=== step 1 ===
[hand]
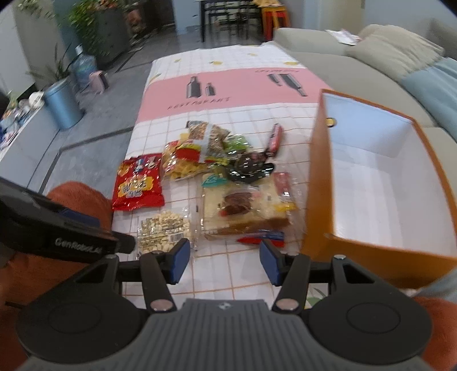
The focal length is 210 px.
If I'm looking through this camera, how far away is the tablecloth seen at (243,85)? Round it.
The estimated depth of the tablecloth seen at (243,85) from the camera is 58 cm.
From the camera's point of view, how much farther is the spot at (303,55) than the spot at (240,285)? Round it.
The front-to-back separation from the spot at (240,285) back to the spot at (303,55) is 57 cm.
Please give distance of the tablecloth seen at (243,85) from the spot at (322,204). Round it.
The distance from the tablecloth seen at (243,85) to the spot at (322,204) is 50 cm.
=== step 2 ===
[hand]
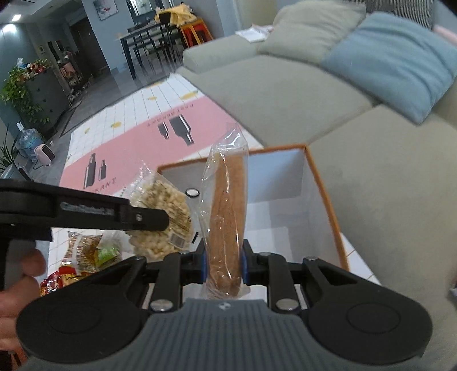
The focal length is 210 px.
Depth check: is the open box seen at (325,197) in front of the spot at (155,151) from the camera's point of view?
Yes.
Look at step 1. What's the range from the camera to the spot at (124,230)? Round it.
The camera is separated from the spot at (124,230) by 31 cm.
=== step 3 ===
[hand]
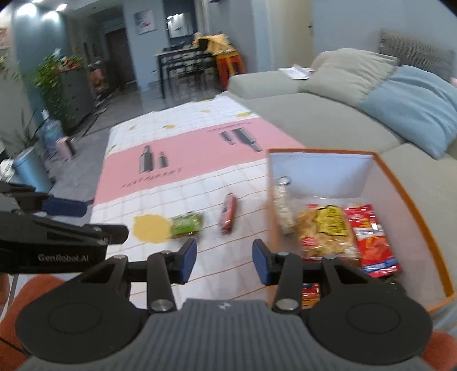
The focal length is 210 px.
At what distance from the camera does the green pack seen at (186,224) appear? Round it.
The green pack seen at (186,224) is at a depth of 35 cm.
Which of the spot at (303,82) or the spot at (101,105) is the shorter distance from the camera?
When the spot at (303,82) and the spot at (101,105) are compared by distance to the camera, the closer is the spot at (303,82).
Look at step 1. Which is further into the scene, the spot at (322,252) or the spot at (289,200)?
Looking at the spot at (322,252) and the spot at (289,200), the one further back is the spot at (289,200).
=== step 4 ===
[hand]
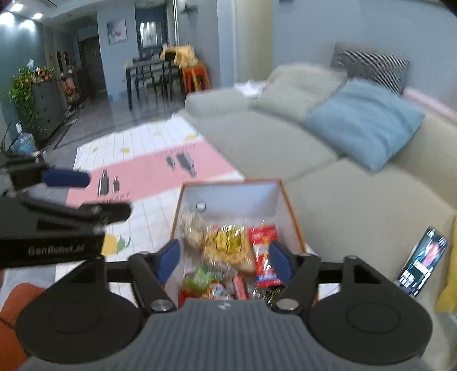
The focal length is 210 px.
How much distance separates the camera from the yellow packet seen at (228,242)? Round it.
The range from the camera to the yellow packet seen at (228,242) is 40 cm.
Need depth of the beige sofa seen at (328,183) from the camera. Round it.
The beige sofa seen at (328,183) lies at roughly 62 cm from the camera.
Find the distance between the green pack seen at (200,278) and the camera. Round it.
The green pack seen at (200,278) lies at roughly 33 cm from the camera.
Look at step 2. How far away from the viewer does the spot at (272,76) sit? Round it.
From where the picture was taken, the spot at (272,76) is about 69 cm away.
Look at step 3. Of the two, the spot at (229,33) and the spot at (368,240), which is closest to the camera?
Out of the spot at (229,33) and the spot at (368,240), closest to the camera is the spot at (368,240).
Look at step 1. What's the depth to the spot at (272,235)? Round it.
The distance between the lens and the spot at (272,235) is 27 cm.
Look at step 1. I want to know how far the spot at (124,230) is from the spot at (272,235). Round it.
In the real scene, the spot at (124,230) and the spot at (272,235) are separated by 22 cm, point to point.
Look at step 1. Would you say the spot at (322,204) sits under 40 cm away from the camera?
Yes.
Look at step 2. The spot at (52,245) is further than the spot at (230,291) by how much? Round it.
The spot at (52,245) is more remote from the camera than the spot at (230,291) by 29 cm.
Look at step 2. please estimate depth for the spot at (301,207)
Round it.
The spot at (301,207) sits 34 cm from the camera.
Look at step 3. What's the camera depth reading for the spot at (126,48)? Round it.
In camera coordinates, the spot at (126,48) has a depth of 407 cm.
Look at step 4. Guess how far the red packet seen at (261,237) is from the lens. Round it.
Along the camera's viewing axis, the red packet seen at (261,237) is 43 cm out.
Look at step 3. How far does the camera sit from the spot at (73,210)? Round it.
Measured from the camera, the spot at (73,210) is 18 cm away.
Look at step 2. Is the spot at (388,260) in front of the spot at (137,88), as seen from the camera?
Yes.
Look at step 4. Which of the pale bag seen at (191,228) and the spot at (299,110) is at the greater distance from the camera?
Between the spot at (299,110) and the pale bag seen at (191,228), the one that lies farther from the camera is the spot at (299,110).
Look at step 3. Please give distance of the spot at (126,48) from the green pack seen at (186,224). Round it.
As the crow flies, the spot at (126,48) to the green pack seen at (186,224) is 577 cm.
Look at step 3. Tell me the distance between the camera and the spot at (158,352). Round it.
The range from the camera to the spot at (158,352) is 4 cm.
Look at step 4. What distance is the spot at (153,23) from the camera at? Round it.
The range from the camera to the spot at (153,23) is 355 cm.
